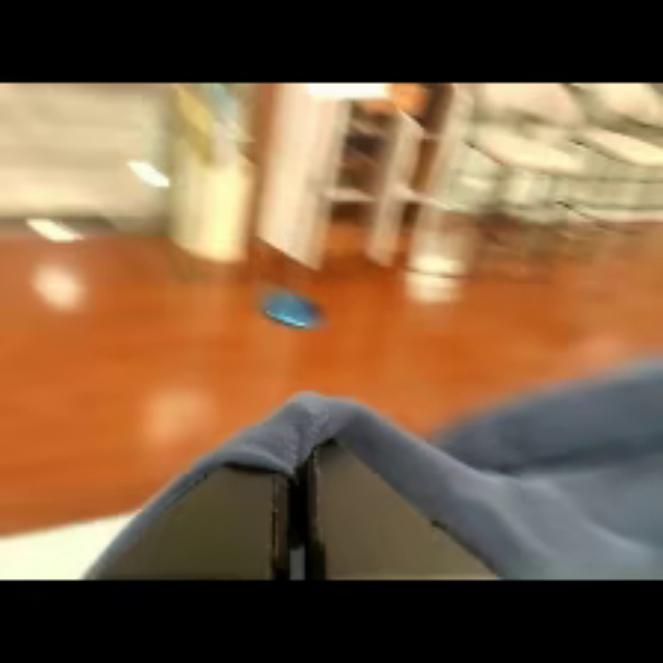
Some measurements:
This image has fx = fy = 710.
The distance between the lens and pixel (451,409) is 3.0 meters.
